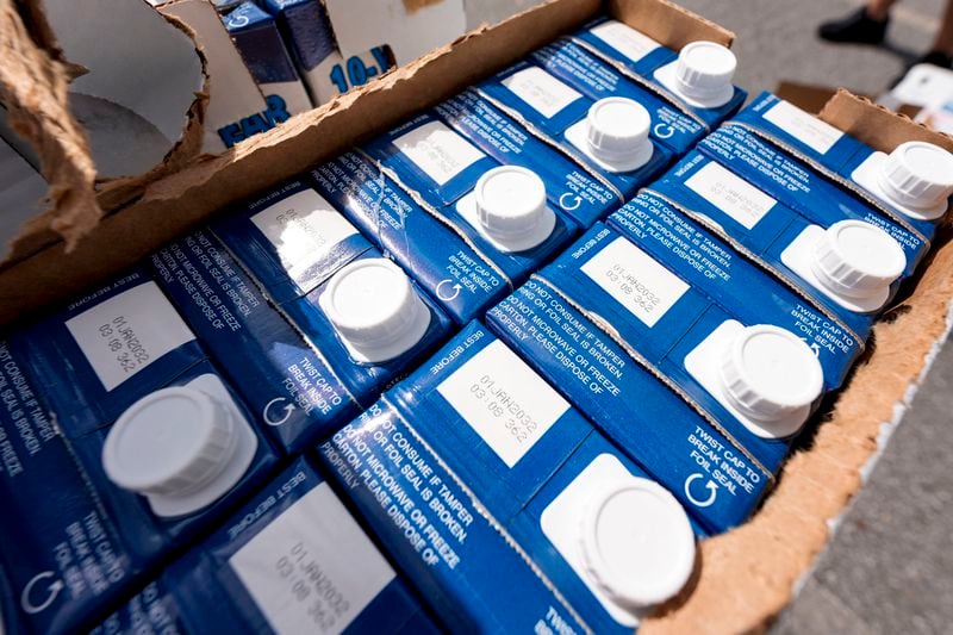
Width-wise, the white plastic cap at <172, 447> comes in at 0.030 m.
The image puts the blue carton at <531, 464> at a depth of 0.149 m.
